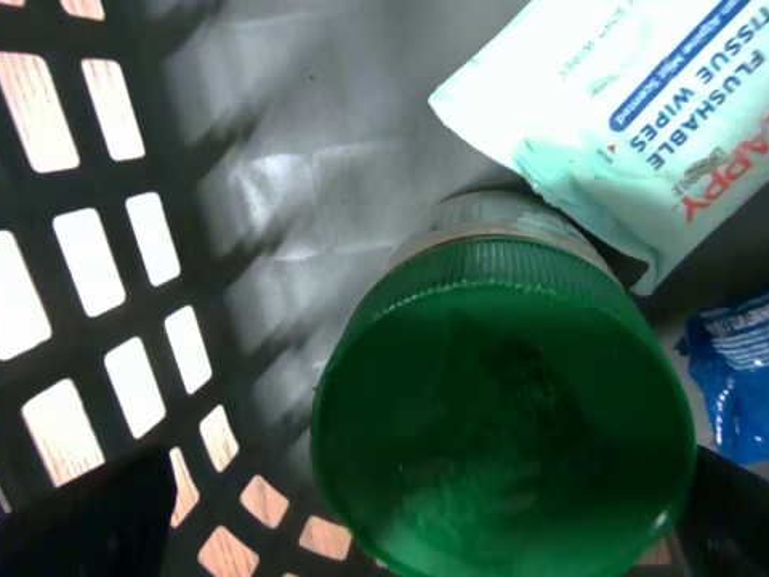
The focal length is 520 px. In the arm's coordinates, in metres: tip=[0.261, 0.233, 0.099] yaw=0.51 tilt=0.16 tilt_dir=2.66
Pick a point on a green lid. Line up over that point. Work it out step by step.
Green lid: at (505, 446)
Spot straight below the gripper: (413, 473)
Error right in the image ~ 0.017 m
Error up in the image ~ 0.009 m
Image right, in the arm's axes = (cos(yaw), sin(yaw)) = (cos(0.51), sin(0.51)) = (0.873, 0.488)
Image up, in the arm's axes = (-sin(yaw), cos(yaw)) = (-0.488, 0.873)
Move = error right * image right + error up * image up = 0.017 * (0.873, 0.488) + 0.009 * (-0.488, 0.873) = (0.010, 0.016) m
Goal = tip + move = (0.261, 0.233) + (0.010, 0.016) = (0.271, 0.249) m
Length of the move = sqrt(0.010**2 + 0.016**2) = 0.019 m
Lined up already (within 0.02 m)? 0.019 < 0.02, so yes
